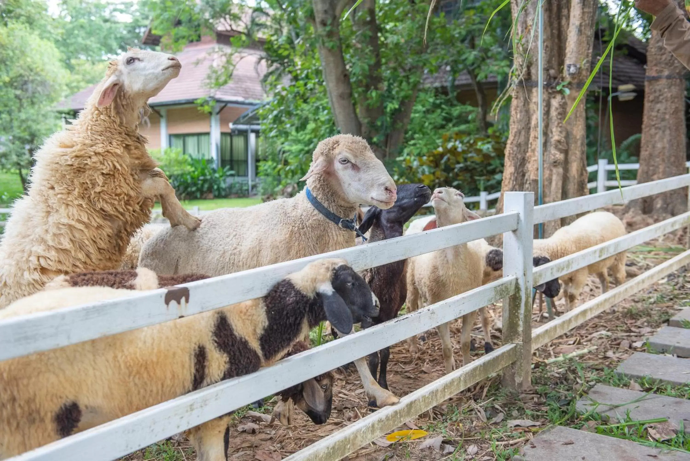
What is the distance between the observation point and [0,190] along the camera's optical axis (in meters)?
21.1

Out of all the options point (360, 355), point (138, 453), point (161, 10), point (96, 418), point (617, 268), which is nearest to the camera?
point (96, 418)

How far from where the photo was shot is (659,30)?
10.9 ft

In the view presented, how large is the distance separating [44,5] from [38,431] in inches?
828

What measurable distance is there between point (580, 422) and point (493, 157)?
397 inches

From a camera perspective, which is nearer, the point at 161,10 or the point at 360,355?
the point at 360,355

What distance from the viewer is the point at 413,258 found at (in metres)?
5.29

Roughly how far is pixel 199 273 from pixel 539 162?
3462mm

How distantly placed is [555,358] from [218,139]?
22.4 meters

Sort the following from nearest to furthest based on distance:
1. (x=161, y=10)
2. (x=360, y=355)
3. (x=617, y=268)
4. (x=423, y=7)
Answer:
1. (x=360, y=355)
2. (x=617, y=268)
3. (x=423, y=7)
4. (x=161, y=10)

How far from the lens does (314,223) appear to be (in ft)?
13.0

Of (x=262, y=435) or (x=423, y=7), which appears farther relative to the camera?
(x=423, y=7)

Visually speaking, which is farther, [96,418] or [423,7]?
[423,7]

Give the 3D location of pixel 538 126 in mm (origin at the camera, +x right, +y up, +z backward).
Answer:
(1952, 1050, -5840)

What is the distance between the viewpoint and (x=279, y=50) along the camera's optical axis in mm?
12414

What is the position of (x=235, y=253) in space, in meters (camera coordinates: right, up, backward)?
(-0.76, -0.16, -4.02)

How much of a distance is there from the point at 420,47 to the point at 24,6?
1382 centimetres

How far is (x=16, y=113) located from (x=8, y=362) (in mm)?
19832

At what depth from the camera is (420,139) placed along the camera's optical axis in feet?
46.2

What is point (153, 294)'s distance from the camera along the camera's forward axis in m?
2.04

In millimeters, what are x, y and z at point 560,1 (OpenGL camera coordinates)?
(2729, 2907, -7344)

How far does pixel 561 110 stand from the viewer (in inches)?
278

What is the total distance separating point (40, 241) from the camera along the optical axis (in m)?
3.21
